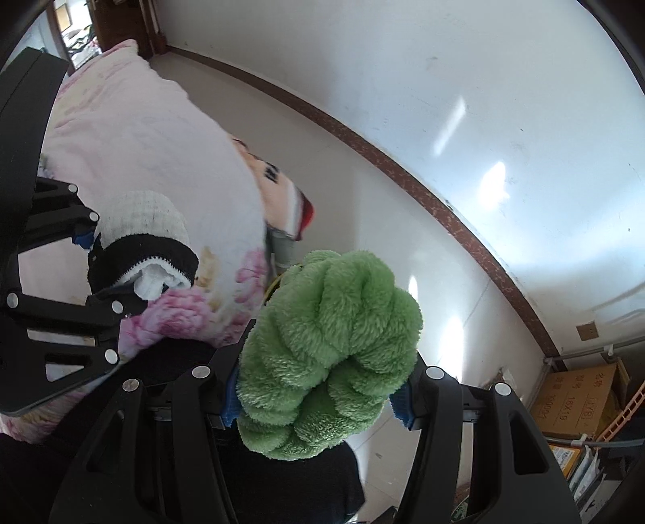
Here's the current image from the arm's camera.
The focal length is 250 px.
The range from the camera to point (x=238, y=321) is 301 mm.
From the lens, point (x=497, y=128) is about 410 mm away.
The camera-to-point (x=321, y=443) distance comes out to 75 mm.
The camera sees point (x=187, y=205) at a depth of 187 mm.
